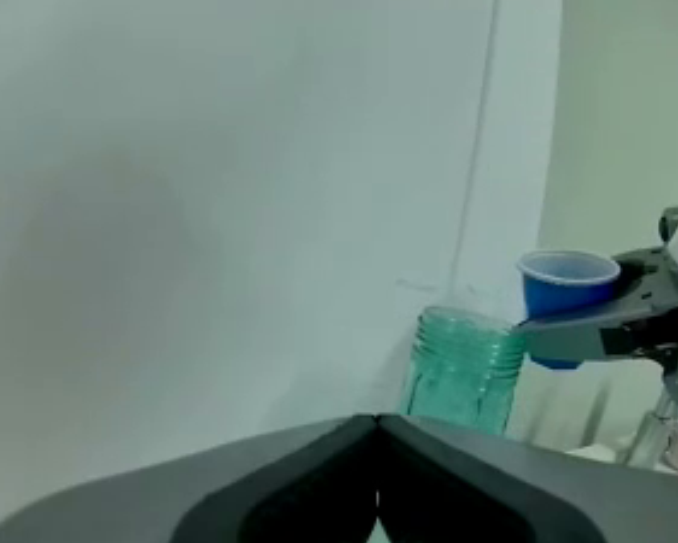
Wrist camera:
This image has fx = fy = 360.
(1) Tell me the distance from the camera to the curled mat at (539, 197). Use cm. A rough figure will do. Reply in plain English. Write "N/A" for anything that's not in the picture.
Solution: N/A
(2) Estimate, in the real 3D scene, the distance from the surface at (37, 298) to the surface at (401, 334). Use cm. A rough figure will do. Reply in plain English.
Solution: Estimated: 29 centimeters.
(3) Distance of the surface at (611, 25) relative to the surface at (647, 281)? Use cm. A rough figure will do. Reply in plain English.
Solution: Roughly 71 centimeters in a straight line.
(4) Am I right that the cup at (565, 283) is closer to the camera than the surface at (510, 66), or not? Write "N/A" for anything that's not in the picture.
Solution: yes
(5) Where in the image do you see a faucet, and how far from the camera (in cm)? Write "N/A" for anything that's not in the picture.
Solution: N/A
(6) how far is the surface at (635, 49) from the jar at (466, 360) in real life
Use cm. A rough figure will do. Reply in plain English. Write "N/A" for anything that's not in the picture.
Solution: Just about 86 centimeters.
